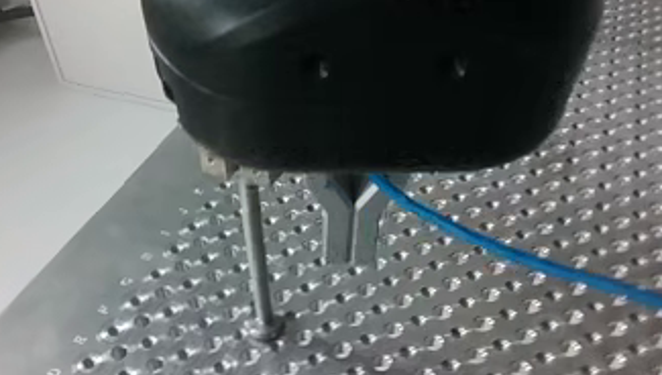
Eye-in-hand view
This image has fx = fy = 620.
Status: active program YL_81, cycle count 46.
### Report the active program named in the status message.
YL_81

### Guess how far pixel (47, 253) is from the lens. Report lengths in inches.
51.0

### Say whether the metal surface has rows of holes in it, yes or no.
Yes, the metal surface is covered in rows of holes.

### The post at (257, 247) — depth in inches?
10.6

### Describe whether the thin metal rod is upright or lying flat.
The thin metal rod is upright.

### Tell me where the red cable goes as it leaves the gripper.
The cable is blue, not red, and it runs off towards the right side of the photo.

